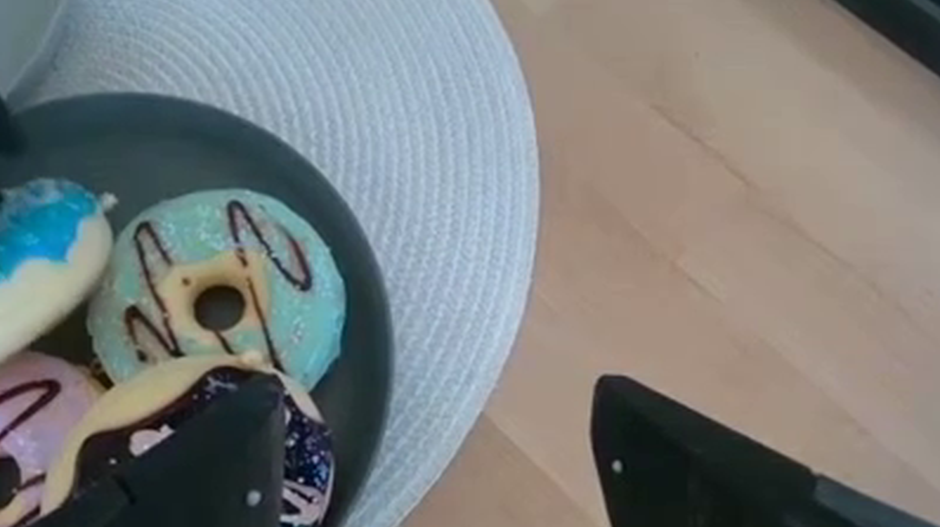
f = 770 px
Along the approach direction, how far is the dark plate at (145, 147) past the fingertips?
around 19.1 cm

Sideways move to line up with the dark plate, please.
9.9 cm left

